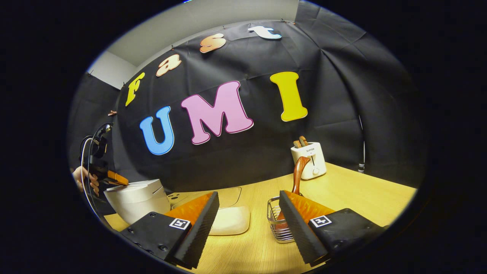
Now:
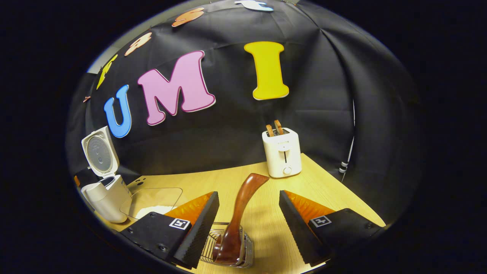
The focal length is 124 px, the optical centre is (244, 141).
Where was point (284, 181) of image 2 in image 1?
[314, 181]
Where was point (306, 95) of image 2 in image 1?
[320, 113]
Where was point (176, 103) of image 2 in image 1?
[220, 125]
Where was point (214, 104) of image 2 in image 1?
[252, 126]
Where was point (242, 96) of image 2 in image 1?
[273, 119]
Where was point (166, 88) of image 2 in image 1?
[211, 113]
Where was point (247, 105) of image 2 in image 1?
[277, 126]
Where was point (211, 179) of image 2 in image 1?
[250, 191]
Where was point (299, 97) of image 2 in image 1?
[316, 115]
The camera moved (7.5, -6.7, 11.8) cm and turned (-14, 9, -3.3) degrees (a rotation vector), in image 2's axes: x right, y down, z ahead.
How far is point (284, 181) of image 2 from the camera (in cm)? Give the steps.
Match in image 1: (314, 181)
Lens distortion: too large to triangulate
Estimated depth ≈ 39.2 cm
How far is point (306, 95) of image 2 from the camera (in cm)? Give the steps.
Match in image 1: (320, 113)
Lens distortion: too large to triangulate
Estimated depth ≈ 45.0 cm
